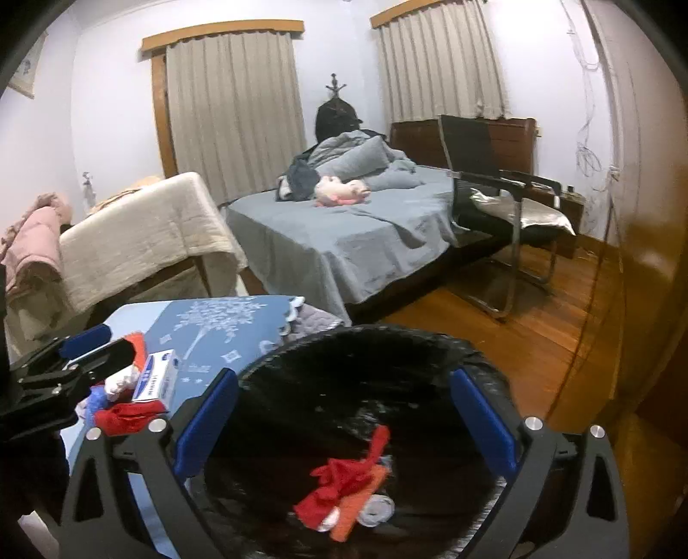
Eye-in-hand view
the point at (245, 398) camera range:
0.30 meters.
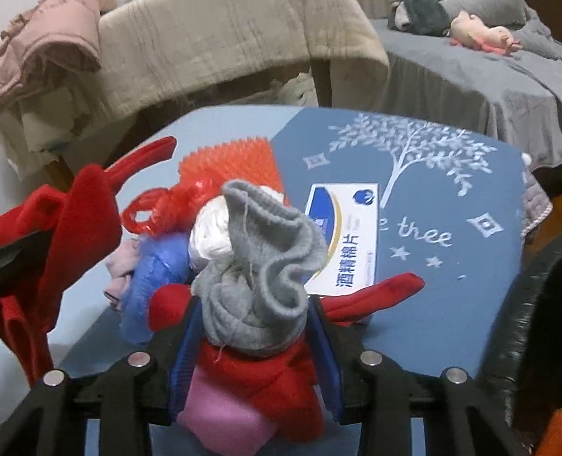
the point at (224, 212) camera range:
0.21 meters.
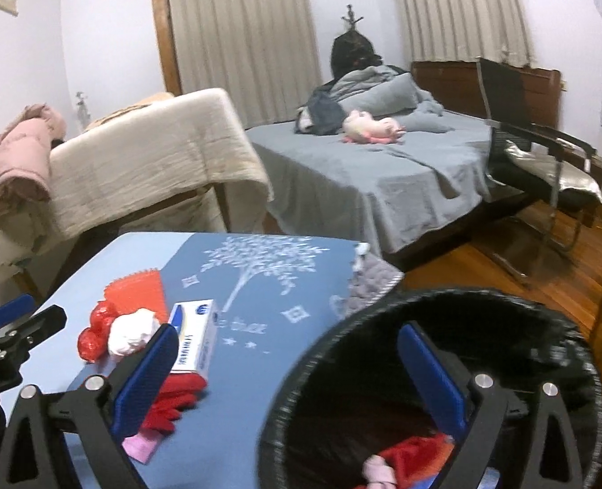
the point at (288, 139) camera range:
1.57 meters.
